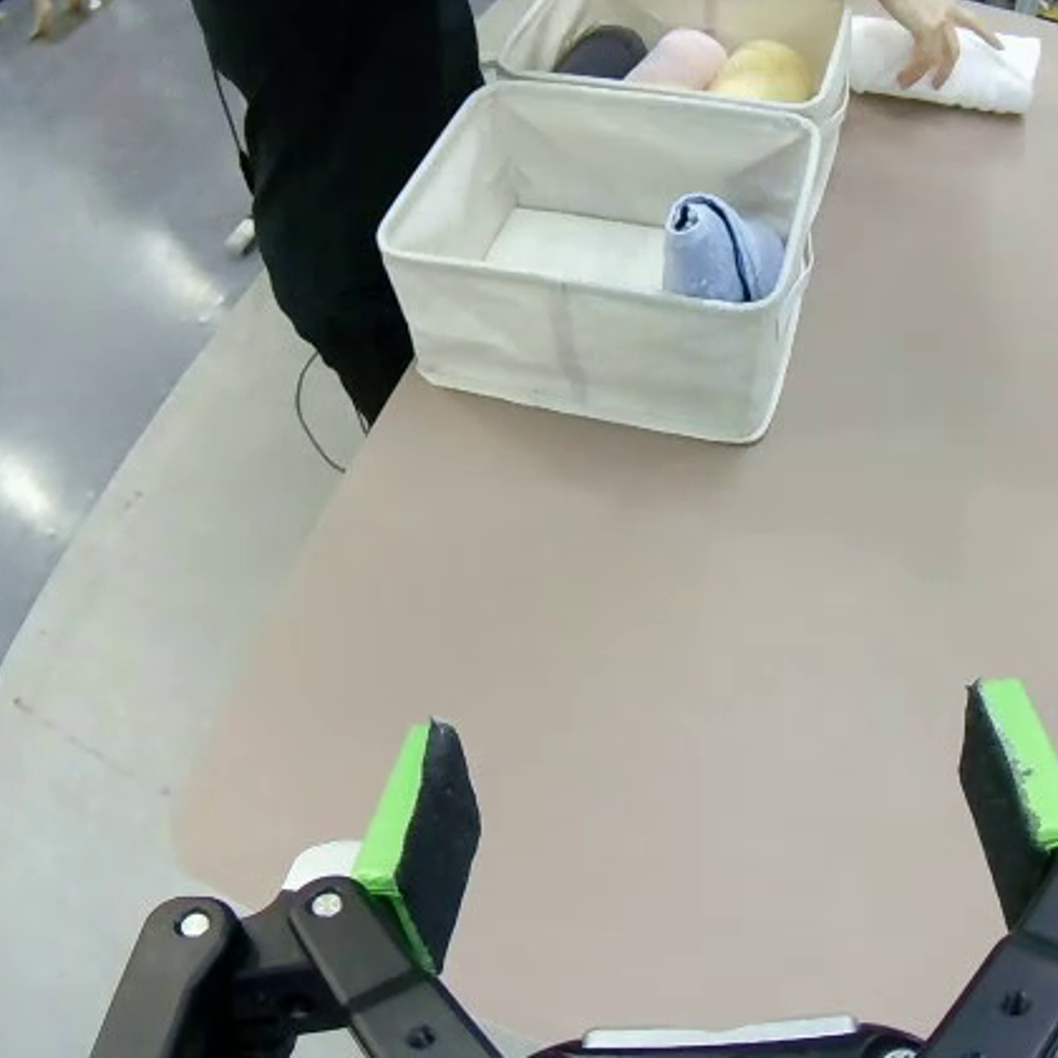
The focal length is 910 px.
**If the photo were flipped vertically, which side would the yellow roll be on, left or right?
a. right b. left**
a

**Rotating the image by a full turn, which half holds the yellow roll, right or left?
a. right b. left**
a

